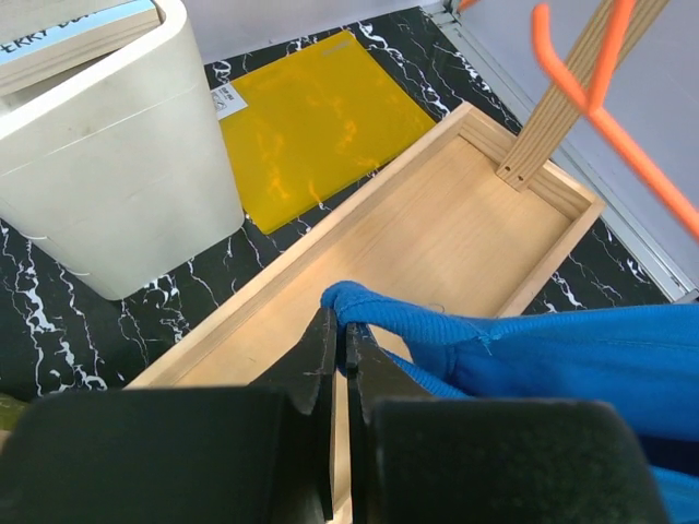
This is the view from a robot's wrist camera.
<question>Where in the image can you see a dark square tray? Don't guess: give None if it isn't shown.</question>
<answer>None</answer>
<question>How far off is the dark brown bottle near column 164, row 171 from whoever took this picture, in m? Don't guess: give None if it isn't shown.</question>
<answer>None</answer>
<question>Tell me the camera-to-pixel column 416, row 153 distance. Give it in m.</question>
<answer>0.555 m.</answer>
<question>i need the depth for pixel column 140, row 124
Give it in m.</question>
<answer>0.327 m.</answer>
